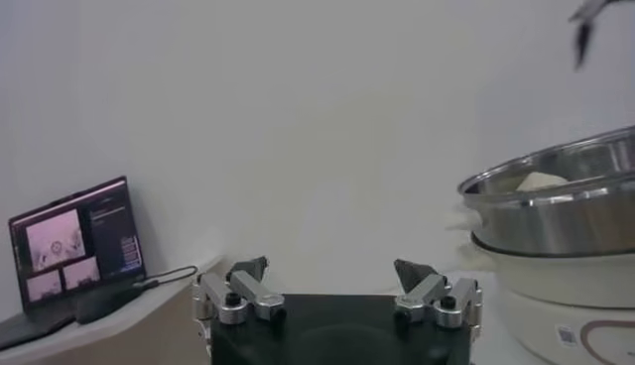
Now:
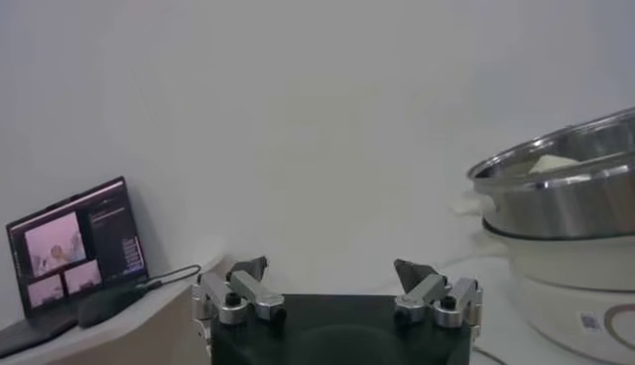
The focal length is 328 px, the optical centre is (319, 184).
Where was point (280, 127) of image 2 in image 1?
[280, 133]
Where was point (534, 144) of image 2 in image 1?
[522, 161]
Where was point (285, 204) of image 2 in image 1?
[282, 209]
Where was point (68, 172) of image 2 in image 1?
[71, 169]
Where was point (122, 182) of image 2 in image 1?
[124, 181]
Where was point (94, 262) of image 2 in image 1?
[93, 259]
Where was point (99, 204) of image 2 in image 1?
[101, 202]
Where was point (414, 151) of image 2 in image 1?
[410, 161]
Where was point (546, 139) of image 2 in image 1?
[534, 156]
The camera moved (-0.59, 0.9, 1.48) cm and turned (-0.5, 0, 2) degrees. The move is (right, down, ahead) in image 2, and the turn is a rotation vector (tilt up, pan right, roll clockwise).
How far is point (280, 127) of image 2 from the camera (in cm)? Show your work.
In image 1: (280, 133)
Lens distortion: small
With the camera's turn undone = (280, 133) rotated by (0.5, 0, -2) degrees = (278, 131)
Disparity in y = 131 − 127 = 4 px, too small to triangulate
Depth by eye ≈ 74.9 cm
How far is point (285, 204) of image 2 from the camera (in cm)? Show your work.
In image 1: (282, 209)
Lens distortion: small
With the camera's turn undone = (282, 209) rotated by (0.5, 0, -2) degrees = (283, 207)
Disparity in y = 207 − 204 = 3 px, too small to triangulate
Depth by eye ≈ 76.2 cm
